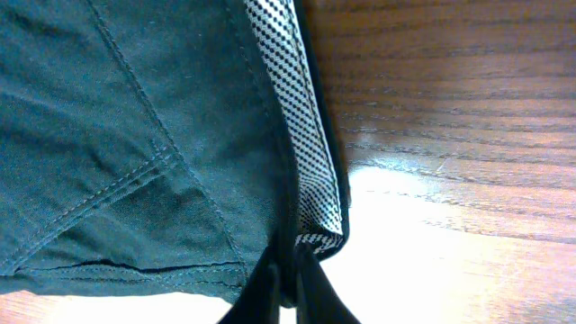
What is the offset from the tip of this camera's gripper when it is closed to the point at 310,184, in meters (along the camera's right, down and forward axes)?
(0.008, -0.027, 0.001)

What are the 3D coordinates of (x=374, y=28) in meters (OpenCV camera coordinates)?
(0.022, -0.033, 0.073)

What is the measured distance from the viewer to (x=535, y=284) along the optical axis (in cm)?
10.3

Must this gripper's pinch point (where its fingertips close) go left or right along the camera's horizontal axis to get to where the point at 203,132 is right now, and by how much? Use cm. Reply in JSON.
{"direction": "left", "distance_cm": 2.6}

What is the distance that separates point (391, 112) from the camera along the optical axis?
8.3cm

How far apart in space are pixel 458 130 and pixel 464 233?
40mm

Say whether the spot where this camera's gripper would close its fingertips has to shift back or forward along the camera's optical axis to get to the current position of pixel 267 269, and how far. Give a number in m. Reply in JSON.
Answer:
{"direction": "back", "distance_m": 0.019}

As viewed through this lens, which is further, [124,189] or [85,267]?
[85,267]

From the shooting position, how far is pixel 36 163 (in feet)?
0.370

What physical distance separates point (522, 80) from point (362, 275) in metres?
0.089

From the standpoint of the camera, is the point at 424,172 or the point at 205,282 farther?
the point at 205,282

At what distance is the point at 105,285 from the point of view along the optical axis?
14.9 cm

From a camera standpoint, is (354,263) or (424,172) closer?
(424,172)

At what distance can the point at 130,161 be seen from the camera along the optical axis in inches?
4.14

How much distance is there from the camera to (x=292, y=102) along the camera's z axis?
0.275ft

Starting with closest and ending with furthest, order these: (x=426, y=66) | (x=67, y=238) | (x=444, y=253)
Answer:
(x=426, y=66) → (x=444, y=253) → (x=67, y=238)

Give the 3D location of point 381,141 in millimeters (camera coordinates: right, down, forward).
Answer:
(29, -6, 88)

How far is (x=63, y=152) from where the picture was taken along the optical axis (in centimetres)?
10.9

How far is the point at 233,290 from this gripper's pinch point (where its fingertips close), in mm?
49

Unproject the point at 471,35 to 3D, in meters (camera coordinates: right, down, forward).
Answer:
(0.044, -0.030, 0.069)

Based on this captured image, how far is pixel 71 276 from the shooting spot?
148mm

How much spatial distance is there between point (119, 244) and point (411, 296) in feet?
0.420

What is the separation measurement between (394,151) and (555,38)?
44 millimetres

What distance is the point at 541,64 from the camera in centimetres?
6.8

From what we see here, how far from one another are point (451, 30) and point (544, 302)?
10.8 cm

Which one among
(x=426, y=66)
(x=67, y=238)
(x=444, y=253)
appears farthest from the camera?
(x=67, y=238)

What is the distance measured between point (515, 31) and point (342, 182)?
0.058 m
